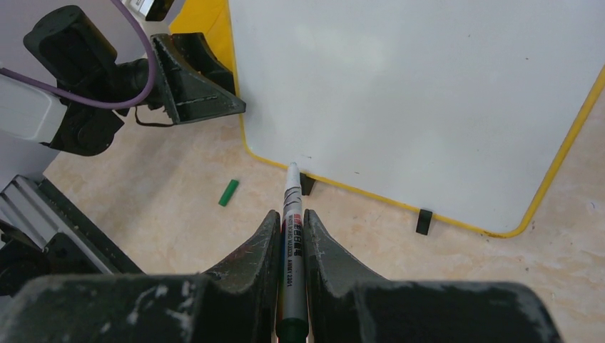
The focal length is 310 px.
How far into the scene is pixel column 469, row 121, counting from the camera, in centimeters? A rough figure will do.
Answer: 27
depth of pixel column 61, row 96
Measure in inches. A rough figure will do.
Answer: 13
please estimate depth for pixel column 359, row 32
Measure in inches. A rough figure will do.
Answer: 11
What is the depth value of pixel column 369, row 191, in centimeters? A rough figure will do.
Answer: 37
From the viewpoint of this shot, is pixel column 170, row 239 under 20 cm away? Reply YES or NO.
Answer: NO
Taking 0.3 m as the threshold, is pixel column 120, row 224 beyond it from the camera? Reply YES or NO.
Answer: YES
